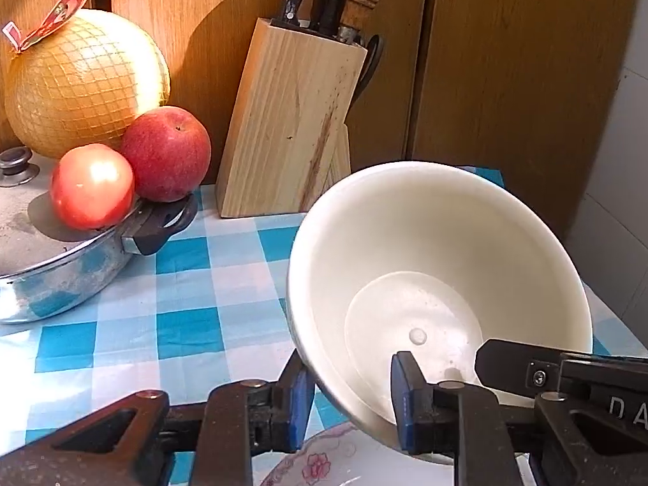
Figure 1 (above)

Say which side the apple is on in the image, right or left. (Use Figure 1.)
left
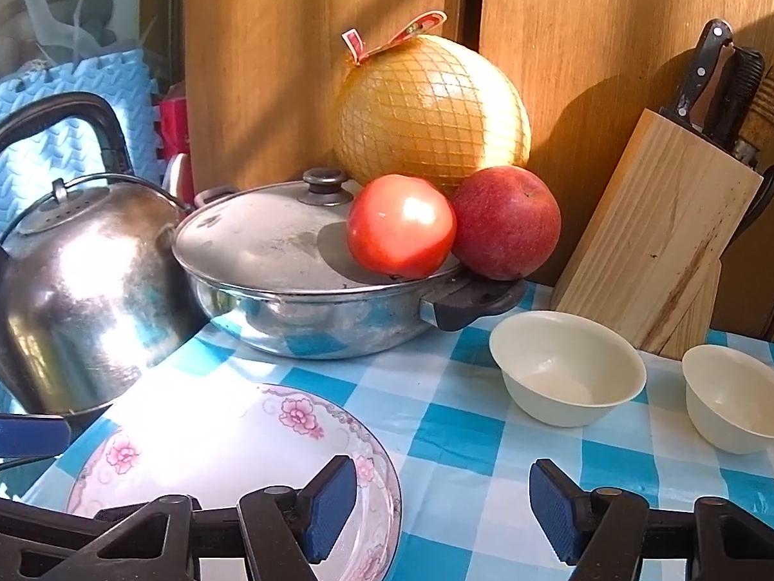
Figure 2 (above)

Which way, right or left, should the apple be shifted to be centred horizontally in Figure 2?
left
